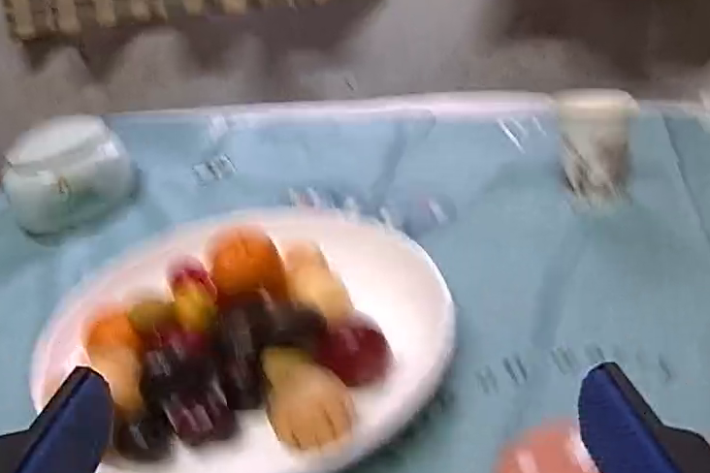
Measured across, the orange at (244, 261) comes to 4.6 cm.
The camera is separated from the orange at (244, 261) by 36.0 cm.
